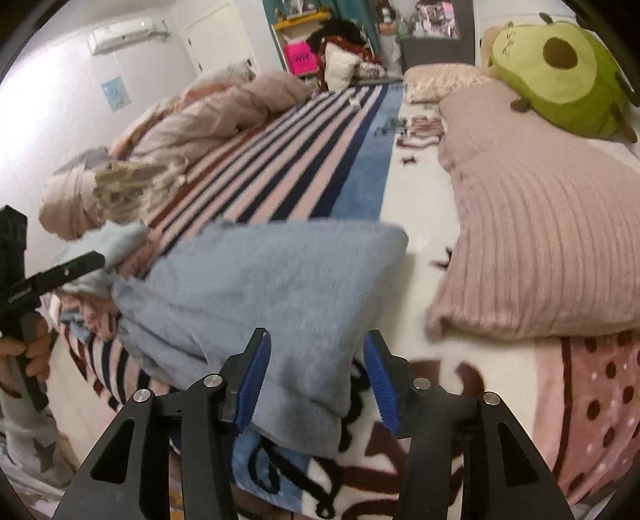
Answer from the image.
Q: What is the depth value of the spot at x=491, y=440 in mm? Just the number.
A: 43
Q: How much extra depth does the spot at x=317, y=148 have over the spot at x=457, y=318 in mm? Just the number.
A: 356
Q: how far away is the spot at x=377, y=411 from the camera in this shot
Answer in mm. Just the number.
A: 153
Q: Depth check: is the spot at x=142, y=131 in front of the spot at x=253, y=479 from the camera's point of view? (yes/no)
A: no
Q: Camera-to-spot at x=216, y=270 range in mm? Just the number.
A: 242
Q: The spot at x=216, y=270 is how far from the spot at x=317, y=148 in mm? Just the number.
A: 406
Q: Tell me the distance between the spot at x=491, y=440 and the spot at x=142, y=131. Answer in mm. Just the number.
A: 1102
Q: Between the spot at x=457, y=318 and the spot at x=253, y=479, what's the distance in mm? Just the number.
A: 207
